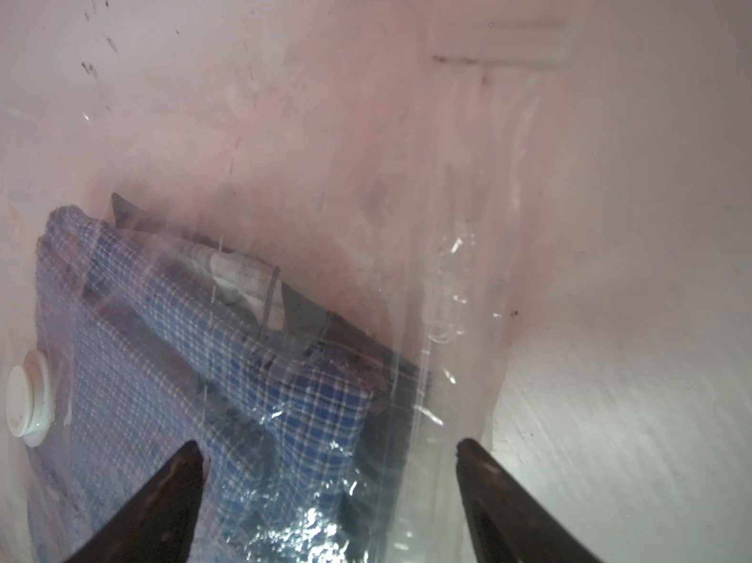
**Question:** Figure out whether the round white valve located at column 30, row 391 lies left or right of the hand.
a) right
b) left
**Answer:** b

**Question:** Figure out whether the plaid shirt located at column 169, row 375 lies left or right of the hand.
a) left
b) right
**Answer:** a

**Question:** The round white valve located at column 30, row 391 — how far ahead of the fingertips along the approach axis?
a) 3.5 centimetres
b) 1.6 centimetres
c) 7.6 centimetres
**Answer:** c

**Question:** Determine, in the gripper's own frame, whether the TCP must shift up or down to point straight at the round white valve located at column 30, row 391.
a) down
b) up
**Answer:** a

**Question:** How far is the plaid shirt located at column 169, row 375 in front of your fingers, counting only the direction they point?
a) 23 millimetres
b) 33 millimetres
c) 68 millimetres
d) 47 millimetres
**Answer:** d

